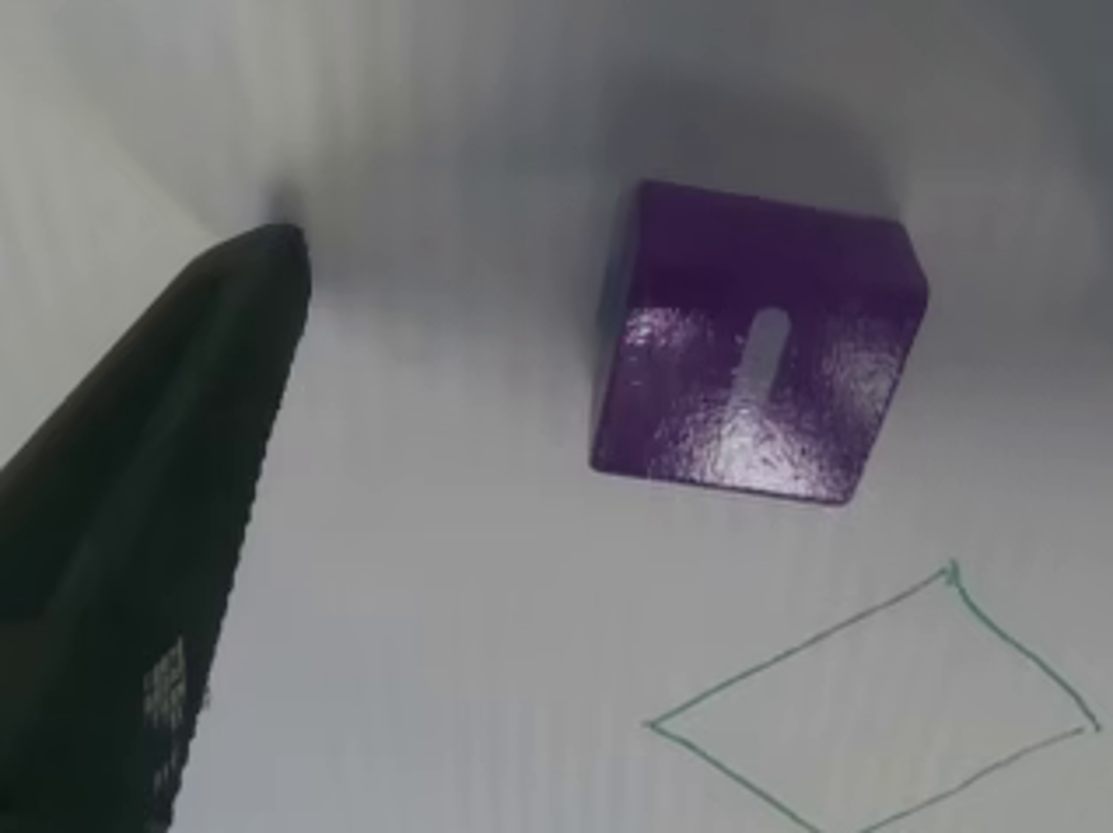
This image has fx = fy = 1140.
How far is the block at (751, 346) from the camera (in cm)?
11.8
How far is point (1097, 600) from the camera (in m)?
0.16
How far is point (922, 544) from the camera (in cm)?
15.2
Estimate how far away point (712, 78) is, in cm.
11.7
